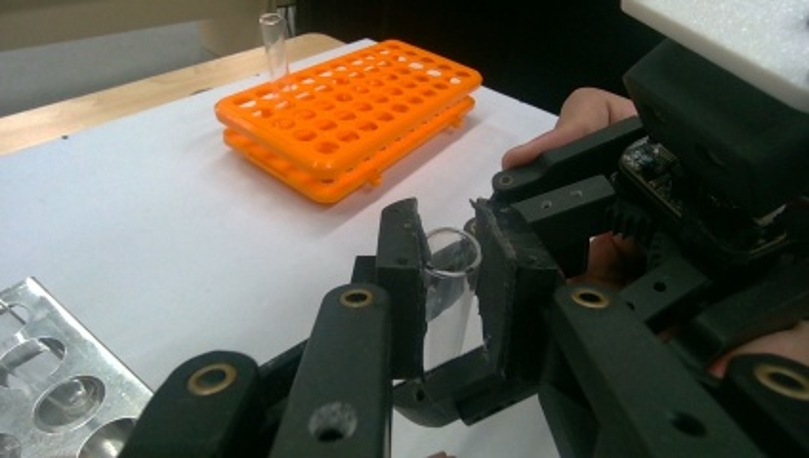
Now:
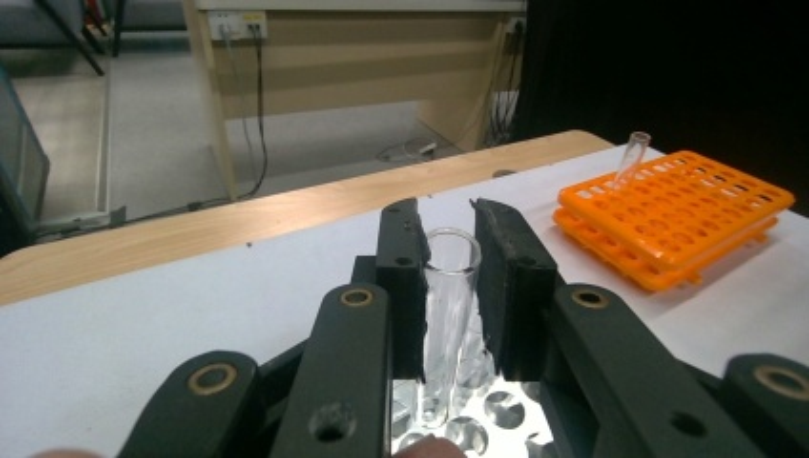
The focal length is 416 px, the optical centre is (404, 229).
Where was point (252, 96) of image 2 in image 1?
out of view
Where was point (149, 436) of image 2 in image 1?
on the gripper
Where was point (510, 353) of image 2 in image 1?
on the gripper
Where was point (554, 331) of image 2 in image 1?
on the gripper
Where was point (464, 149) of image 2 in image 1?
hidden
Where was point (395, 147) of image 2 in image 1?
hidden
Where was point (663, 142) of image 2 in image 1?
[437, 42]
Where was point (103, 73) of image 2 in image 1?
out of view
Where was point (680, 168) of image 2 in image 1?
[378, 59]
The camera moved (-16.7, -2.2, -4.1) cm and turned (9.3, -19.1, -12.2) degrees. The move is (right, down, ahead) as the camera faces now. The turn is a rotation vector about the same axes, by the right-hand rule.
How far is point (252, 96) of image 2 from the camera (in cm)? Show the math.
Same point in image 1: out of view, so can't triangulate
Depth by eye ≈ 142.4 cm
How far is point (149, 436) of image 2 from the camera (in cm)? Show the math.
Same point in image 1: it moves with the camera, so can't triangulate
Depth by eye ≈ 5.0 cm
